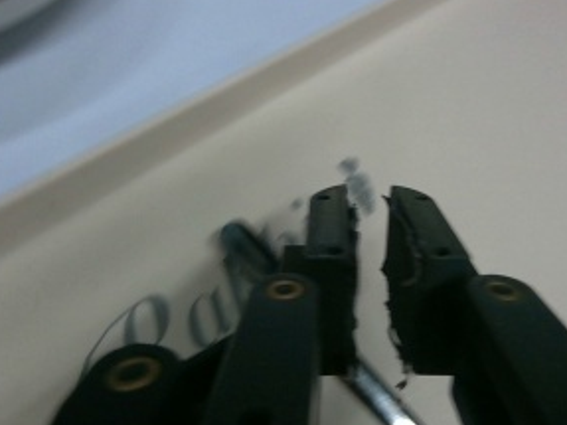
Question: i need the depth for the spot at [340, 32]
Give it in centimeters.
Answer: About 15.3 cm from the camera.

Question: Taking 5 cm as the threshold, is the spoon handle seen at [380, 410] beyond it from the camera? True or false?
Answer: true

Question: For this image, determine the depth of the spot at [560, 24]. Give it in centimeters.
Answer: The spot at [560, 24] sits about 19.4 cm away.

